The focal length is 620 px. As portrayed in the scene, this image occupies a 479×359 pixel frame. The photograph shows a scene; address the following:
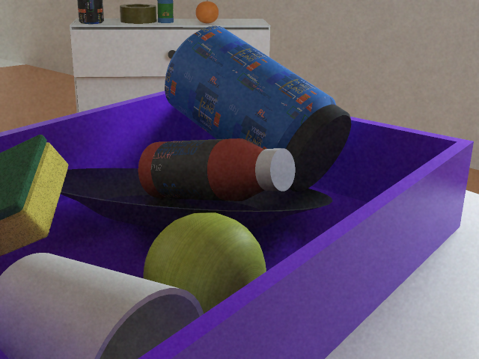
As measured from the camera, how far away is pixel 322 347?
34.9 centimetres

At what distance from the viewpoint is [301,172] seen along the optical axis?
0.486 m

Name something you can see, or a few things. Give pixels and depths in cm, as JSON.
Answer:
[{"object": "bottle", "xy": [213, 170], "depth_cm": 44.7}]

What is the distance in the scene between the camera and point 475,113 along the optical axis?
112.77 inches

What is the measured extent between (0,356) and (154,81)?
166.6cm

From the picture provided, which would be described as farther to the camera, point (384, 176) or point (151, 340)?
point (384, 176)

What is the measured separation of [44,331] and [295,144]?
0.819 ft

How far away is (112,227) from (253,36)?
148.7cm

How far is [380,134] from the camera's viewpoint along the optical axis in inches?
20.90

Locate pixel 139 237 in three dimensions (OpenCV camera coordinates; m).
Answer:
(-0.078, 0.045, 0.487)

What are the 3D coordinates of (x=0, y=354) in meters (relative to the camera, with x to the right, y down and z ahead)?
(-0.134, 0.098, 0.350)

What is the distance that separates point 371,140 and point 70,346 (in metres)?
0.349

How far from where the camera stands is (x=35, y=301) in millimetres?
287

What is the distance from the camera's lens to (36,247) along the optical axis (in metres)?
0.468

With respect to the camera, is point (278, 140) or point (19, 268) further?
point (278, 140)

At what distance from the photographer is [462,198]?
50.8 cm

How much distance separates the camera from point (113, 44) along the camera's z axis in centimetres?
186.7

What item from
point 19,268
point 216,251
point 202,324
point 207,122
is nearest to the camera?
point 202,324
